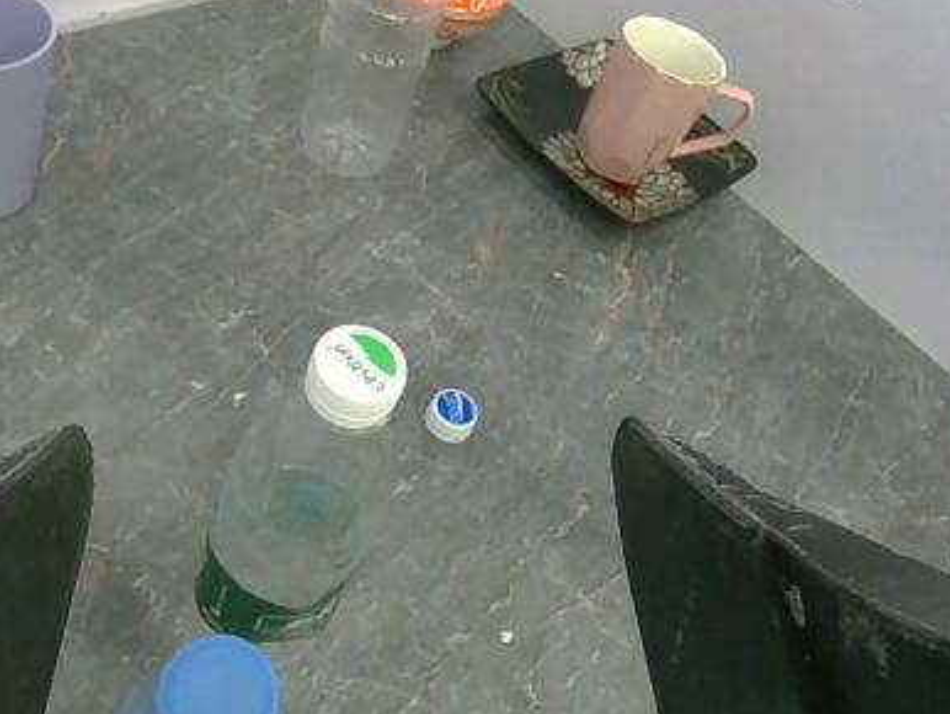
If both were identical tools, which would look larger to this wrist camera, the bottle located at (x=286, y=535) or the cap located at (x=220, y=695)?
the cap
By the rule that equal-sized things look smaller with distance, which of two equal-sized objects at these positions would seem smallest, the cap located at (x=220, y=695) or the bottle located at (x=286, y=535)?
the bottle
